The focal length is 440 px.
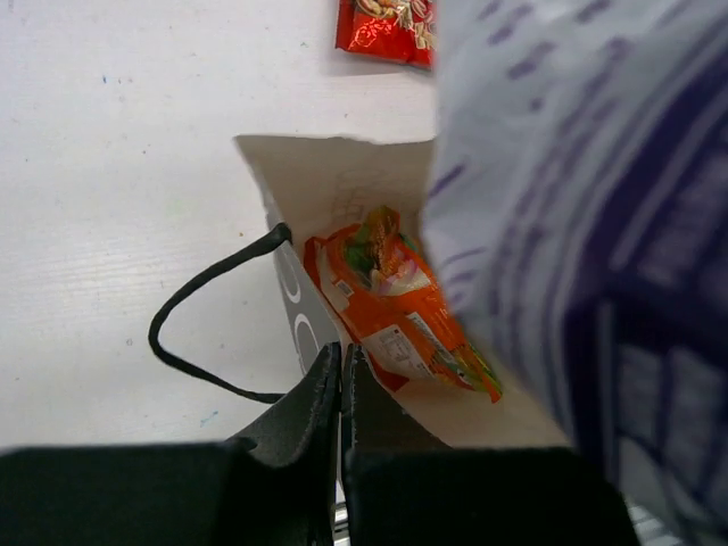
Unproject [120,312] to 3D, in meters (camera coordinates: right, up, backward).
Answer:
(-0.182, -0.026, -0.319)

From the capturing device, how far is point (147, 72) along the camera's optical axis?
1.122 feet

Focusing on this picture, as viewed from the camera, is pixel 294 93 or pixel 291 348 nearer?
pixel 291 348

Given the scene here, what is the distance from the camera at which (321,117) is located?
36.9cm

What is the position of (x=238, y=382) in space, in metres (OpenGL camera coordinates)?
(-0.100, -0.079, -0.331)

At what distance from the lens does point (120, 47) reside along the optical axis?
1.115 feet

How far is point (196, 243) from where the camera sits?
1.101ft

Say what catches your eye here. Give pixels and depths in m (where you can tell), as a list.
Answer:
- red packet (386,25): 0.350 m
- bag (342,188)
- orange packet (400,311)

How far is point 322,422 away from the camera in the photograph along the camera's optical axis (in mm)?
84

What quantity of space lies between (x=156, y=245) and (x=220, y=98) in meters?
0.127

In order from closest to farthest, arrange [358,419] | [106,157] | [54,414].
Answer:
[358,419], [54,414], [106,157]

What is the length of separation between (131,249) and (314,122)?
174 millimetres

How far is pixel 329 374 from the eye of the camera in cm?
11.1

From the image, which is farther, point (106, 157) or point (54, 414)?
point (106, 157)

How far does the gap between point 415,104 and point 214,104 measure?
169 mm

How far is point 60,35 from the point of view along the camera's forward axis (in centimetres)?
33.1

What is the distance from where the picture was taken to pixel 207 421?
0.324m
